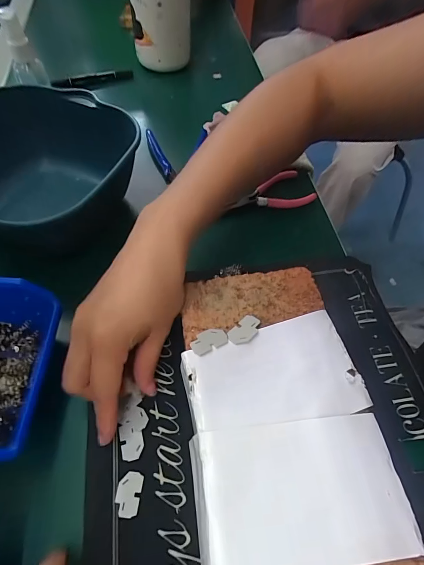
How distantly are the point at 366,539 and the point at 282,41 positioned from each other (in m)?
1.126

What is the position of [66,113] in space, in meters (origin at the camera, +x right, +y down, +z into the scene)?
(-0.148, -0.169, 0.339)

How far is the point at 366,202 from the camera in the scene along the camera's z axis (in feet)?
4.420

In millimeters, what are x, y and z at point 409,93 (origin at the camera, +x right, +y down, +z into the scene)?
(142, -133, 241)

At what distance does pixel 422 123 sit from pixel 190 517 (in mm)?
327

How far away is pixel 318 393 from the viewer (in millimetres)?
200

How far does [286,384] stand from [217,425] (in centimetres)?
5.4

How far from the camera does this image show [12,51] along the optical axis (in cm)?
36.2

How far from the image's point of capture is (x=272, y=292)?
0.247 meters

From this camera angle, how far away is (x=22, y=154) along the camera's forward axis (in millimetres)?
341

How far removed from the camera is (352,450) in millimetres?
183

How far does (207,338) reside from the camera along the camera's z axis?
21.9 centimetres

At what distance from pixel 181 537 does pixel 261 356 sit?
0.127 metres

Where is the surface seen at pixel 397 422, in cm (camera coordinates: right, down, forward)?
(14.5, 11.1, 23.8)

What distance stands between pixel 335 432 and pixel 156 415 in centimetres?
12.6

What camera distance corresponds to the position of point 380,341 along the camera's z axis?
0.911ft

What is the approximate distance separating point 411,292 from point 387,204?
1.253 feet

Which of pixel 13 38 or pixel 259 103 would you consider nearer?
pixel 259 103

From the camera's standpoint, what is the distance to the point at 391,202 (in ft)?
4.431

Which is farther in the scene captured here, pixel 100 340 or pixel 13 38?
pixel 13 38

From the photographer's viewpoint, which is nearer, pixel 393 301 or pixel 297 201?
pixel 297 201

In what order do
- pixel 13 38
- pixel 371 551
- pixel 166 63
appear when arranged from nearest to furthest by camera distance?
pixel 371 551 → pixel 13 38 → pixel 166 63

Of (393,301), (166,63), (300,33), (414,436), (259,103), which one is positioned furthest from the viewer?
(393,301)
